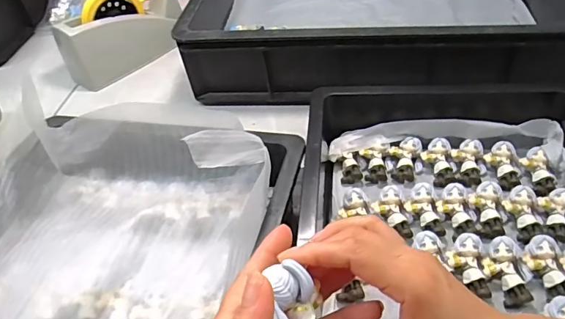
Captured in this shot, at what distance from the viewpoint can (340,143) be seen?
53.0 cm

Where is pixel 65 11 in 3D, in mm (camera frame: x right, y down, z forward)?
(-394, -273, 833)

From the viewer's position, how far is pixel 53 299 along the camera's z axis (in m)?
0.421

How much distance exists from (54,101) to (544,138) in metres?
0.678

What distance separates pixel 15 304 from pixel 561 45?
647mm

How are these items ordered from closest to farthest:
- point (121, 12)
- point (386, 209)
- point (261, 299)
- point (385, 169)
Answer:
point (261, 299) < point (386, 209) < point (385, 169) < point (121, 12)

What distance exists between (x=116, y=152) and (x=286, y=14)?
42.4cm

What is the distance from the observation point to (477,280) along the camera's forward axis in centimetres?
40.6

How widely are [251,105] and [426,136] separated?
25.8 centimetres

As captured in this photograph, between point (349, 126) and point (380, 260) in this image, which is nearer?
point (380, 260)

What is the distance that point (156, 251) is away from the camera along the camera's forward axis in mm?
433

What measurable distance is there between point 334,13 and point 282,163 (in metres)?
0.436

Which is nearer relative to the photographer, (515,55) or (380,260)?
(380,260)

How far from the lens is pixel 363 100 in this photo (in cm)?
56.5

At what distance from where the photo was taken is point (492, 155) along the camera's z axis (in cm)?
49.6

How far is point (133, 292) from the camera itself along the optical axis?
0.432 m

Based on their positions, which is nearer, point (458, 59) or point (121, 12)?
point (458, 59)

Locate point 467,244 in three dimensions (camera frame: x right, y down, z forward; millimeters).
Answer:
(183, 84, 424)

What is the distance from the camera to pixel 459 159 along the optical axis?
0.505 metres

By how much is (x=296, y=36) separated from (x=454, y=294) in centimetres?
38.9

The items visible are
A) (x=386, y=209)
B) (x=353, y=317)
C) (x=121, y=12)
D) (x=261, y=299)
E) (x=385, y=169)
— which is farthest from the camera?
(x=121, y=12)

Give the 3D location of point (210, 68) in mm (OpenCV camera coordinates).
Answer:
(-98, -127, 617)

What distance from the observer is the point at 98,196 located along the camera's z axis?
52.7 centimetres
